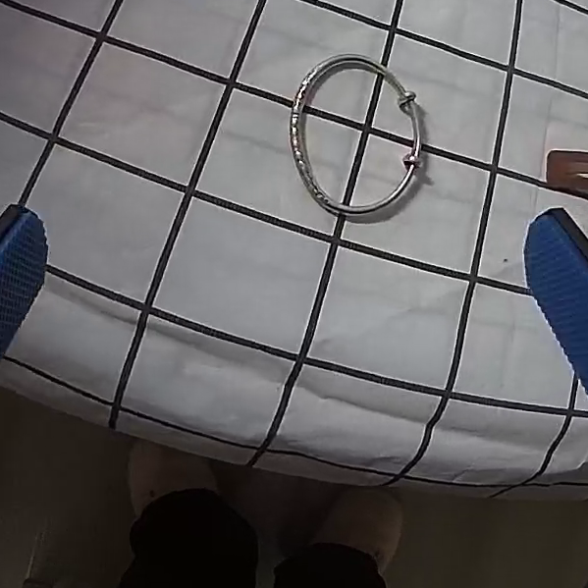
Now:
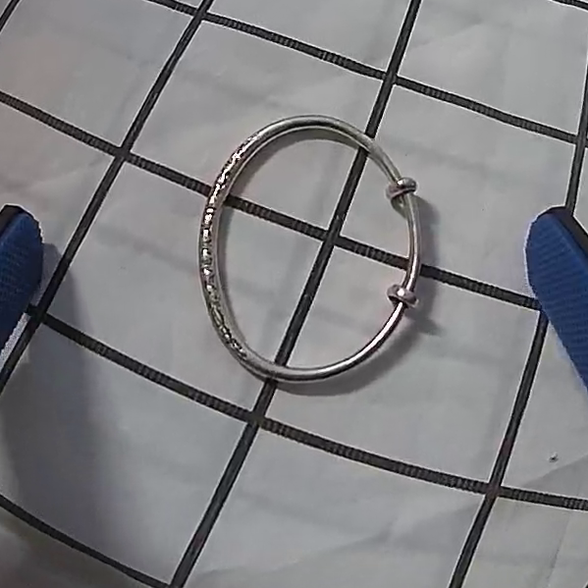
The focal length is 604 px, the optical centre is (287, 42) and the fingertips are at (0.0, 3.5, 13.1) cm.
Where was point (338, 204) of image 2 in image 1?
[368, 108]
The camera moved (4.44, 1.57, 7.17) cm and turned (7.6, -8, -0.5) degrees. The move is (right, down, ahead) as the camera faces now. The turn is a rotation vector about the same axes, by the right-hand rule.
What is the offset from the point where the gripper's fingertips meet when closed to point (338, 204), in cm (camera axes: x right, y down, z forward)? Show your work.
In image 1: (368, 108)
Lens distortion: small
With the camera's turn undone = (368, 108) rotated by (-7.6, 8, 0.5) degrees = (458, 195)
Shift in x = 458 − 338 = 120 px
Pixels from centre = 458 − 287 = 171 px
Depth = (focal length × move right − pixels from centre × move ahead) / shift = (604 × 4.44 − 171 × 7.17) / 120 = (2681.76 − 1226.07) / 120 = 1455.69 / 120 = 12.1 cm
Right of the camera = (x − centre x) × depth / focal length = (338 − 287) × 12.1 / 604 = 1.0 cm
Down from the camera = (y − centre y) × depth / focal length = (204 − 42) × 12.1 / 604 = 3.2 cm
Offset = (right, down, depth) − fingertips = (1.0, 3.2, 12.1) − (0.0, 3.5, 13.1) = (1.0, -0.3, -1.0) cm
Would the fingertips close on that exact spot? yes
